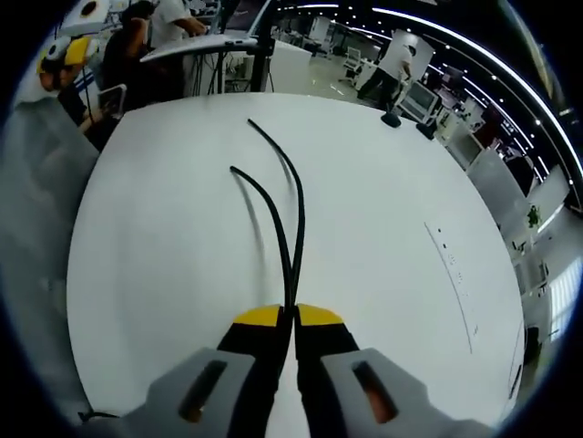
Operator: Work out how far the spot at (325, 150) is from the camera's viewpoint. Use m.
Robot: The spot at (325, 150) sits about 0.328 m away.
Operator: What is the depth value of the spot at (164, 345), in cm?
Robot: Approximately 12.2 cm.
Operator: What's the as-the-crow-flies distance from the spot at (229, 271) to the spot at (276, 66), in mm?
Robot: It's about 1868 mm.
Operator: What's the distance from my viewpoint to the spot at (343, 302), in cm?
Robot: Roughly 18.7 cm from the viewpoint.
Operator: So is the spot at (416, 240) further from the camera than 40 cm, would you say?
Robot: no
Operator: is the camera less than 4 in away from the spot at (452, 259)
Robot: no
